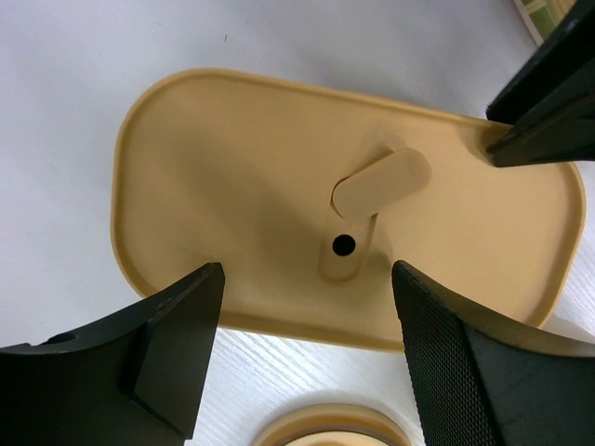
(1) Is it pixel (19,56) or pixel (384,102) that's farther from the camera?
Solution: Ranking pixel (19,56) and pixel (384,102) by depth, the farther comes out as pixel (19,56).
(2) How do pixel (484,354) and pixel (428,214) compare, which is closer to the camera?
Solution: Between pixel (484,354) and pixel (428,214), the one that comes first in depth is pixel (484,354).
(3) Measure the straight-line distance from pixel (215,413) to pixel (461,86). Measure in mm. A rough figure will do.
Solution: Straight-line distance, pixel (215,413) to pixel (461,86): 232 millimeters.
